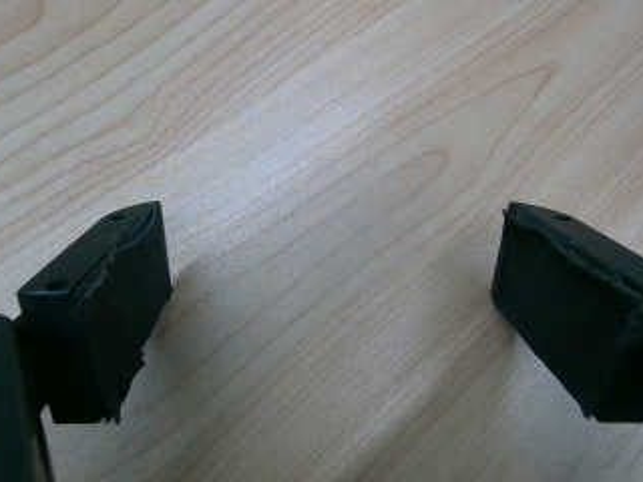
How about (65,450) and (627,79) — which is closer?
(65,450)

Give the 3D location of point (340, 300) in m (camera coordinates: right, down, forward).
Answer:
(0.004, 0.014, 0.102)

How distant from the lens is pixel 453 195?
11.5cm

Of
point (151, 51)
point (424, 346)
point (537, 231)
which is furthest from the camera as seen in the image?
point (151, 51)

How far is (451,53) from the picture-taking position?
0.447 feet

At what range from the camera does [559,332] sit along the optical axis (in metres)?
0.07

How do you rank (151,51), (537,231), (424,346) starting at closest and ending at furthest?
(537,231) < (424,346) < (151,51)

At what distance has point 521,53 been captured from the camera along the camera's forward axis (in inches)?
5.42

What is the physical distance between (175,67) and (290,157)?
48mm

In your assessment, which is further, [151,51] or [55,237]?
[151,51]

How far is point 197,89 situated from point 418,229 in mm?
75

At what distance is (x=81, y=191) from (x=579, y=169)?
0.435 ft

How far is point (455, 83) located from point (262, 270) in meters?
0.08

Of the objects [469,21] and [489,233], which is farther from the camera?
[469,21]

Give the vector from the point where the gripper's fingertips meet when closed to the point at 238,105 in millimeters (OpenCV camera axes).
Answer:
(-29, -41, 12)

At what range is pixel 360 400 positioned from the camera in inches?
3.69

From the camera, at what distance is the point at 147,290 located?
80mm

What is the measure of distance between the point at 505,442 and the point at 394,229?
0.171 ft

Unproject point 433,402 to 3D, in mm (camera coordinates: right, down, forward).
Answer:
(24, 35, 94)

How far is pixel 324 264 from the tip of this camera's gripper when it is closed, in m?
0.008

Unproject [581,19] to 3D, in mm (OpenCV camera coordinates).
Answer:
(85, -73, 145)

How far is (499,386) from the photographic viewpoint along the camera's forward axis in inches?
3.77

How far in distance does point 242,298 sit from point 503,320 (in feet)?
0.20

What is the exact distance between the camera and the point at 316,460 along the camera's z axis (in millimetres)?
89

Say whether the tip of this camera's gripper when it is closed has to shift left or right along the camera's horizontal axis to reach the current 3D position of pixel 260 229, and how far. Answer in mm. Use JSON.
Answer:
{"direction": "left", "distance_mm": 20}

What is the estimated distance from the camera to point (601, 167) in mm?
121

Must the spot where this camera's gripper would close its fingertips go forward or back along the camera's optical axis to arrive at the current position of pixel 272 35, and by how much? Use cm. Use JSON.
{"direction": "forward", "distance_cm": 2.4}
